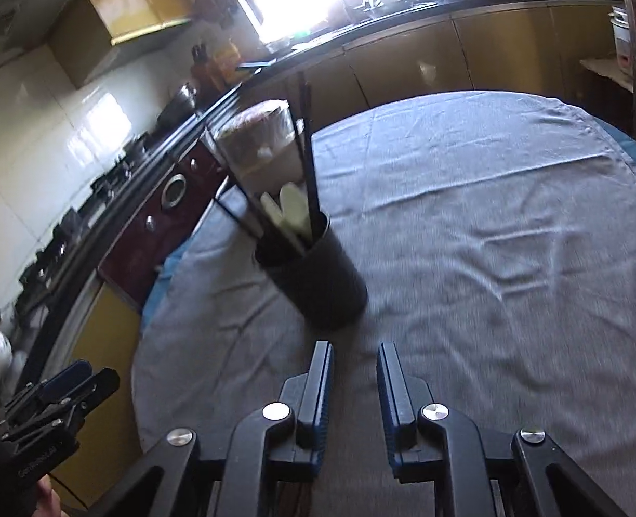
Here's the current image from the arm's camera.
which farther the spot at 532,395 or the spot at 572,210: the spot at 572,210
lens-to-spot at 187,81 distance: 1537 mm
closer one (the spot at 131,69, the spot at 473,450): the spot at 473,450
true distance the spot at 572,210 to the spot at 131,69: 1865 mm
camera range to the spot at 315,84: 1117 mm
